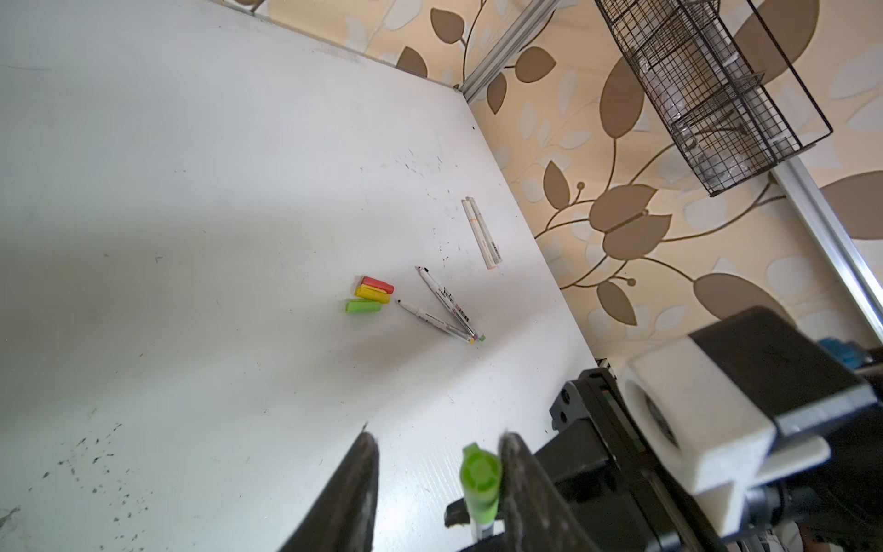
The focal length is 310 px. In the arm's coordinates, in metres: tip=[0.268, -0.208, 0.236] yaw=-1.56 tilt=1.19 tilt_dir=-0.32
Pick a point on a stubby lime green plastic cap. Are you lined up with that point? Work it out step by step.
Stubby lime green plastic cap: pixel (483, 470)
Where the gripper would land, going straight down: (438, 453)
Error right in the picture: about 0.005 m
Error up in the picture: about -0.005 m
Picture right, in the arm's axes = (cos(yaw), sin(yaw)) = (cos(-1.56), sin(-1.56)) = (0.011, -1.000)
Picture up, in the arm's axes = (-sin(yaw), cos(yaw)) = (1.000, 0.011)
Move = error right * picture right + error up * picture up = 0.005 * (0.011, -1.000) + (-0.005) * (1.000, 0.011) = (-0.005, -0.005) m
New position = tip + move = (0.268, -0.208) + (-0.005, -0.005) = (0.263, -0.213) m
Distance to move = sqrt((-0.005)^2 + (-0.005)^2) = 0.007 m
Lined up (within 0.02 m)? 0.007 < 0.02, so yes
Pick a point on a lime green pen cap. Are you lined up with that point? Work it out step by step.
Lime green pen cap: pixel (357, 305)
Where the gripper would land, going straight down: (438, 453)
Error right in the picture: about 0.054 m, after correcting for the viewing angle (in raw pixels, the point is left of the landing spot)
Error up in the picture: about 0.160 m
Picture right, in the arm's axes = (cos(yaw), sin(yaw)) = (cos(-1.56), sin(-1.56)) = (0.011, -1.000)
Picture up, in the arm's axes = (-sin(yaw), cos(yaw)) = (1.000, 0.011)
Move = error right * picture right + error up * picture up = 0.054 * (0.011, -1.000) + 0.160 * (1.000, 0.011) = (0.161, -0.052) m
New position = tip + move = (0.268, -0.208) + (0.161, -0.052) = (0.429, -0.260) m
Distance to move = sqrt(0.161^2 + (-0.052)^2) = 0.169 m
Lined up (within 0.02 m)? 0.169 >= 0.02, so no
